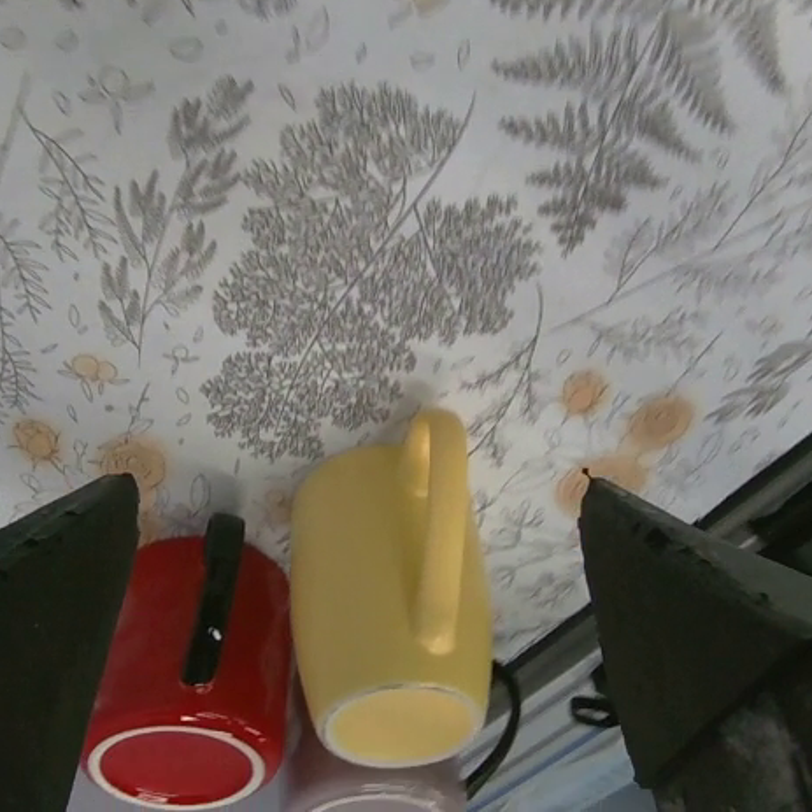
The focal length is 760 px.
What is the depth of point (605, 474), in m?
0.329
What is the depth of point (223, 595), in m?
0.289
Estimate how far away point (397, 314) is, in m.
0.276
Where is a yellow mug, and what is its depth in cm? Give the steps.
Location: (390, 597)
Endpoints: (372, 445), (407, 766)
Size in pixels = sqrt((407 - 372)^2 + (766 - 445)^2) = 323 px
Physical size: about 12.0 cm
Distance = focal length * physical size / size in pixels = 760 * 12.0 / 323 = 28.2 cm
